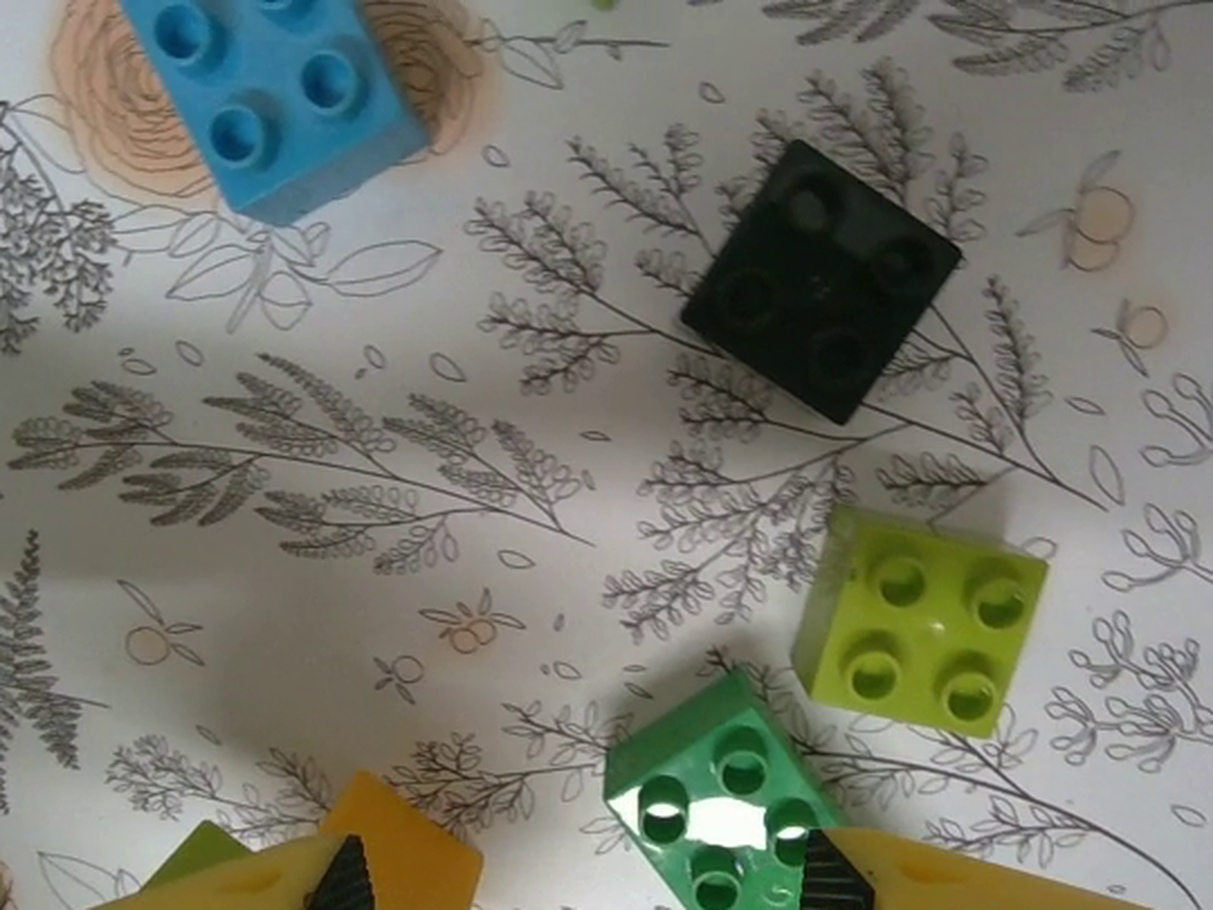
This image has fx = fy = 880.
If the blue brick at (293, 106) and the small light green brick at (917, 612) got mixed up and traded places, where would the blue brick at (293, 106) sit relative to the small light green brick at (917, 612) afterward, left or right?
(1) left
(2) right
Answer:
2
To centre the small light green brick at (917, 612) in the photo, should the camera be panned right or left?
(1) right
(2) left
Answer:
1
